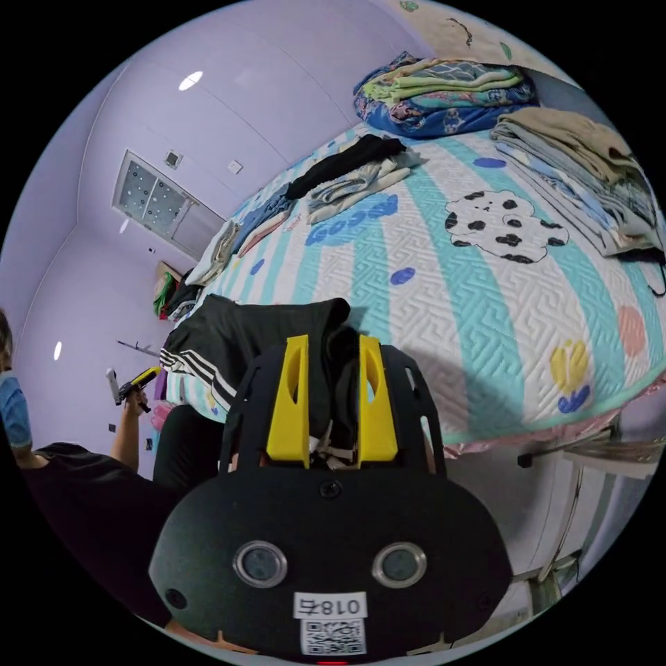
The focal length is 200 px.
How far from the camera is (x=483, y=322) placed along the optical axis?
0.590ft

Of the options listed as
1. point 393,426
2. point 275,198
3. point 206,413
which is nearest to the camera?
point 393,426

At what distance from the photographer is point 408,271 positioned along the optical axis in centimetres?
27.6

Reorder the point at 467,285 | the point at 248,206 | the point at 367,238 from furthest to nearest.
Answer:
the point at 248,206, the point at 367,238, the point at 467,285

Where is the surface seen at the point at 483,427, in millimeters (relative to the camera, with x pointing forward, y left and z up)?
(169, -164, -97)

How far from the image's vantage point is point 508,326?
162 millimetres

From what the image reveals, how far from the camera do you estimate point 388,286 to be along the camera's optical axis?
283 millimetres

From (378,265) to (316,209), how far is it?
1.065 feet

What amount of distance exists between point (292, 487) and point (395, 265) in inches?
12.50

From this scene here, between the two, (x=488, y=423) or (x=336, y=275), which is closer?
(x=488, y=423)

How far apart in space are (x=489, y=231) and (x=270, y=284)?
1.665ft

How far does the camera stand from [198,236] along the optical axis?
183.9 centimetres

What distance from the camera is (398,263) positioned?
29.3 cm

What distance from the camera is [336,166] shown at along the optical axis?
0.40m

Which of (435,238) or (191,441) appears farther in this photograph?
(191,441)

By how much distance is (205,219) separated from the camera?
5.377 feet

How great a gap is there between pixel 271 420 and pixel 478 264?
11.33 inches

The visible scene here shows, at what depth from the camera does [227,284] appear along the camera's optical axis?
762 mm

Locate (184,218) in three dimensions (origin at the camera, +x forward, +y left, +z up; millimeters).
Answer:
(1572, 1730, 1385)

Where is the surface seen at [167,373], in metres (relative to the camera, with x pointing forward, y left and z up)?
(0.828, 0.921, -0.179)

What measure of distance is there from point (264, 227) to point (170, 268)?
2.73 m

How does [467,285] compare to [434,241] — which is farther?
[434,241]

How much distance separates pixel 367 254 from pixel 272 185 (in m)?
1.48
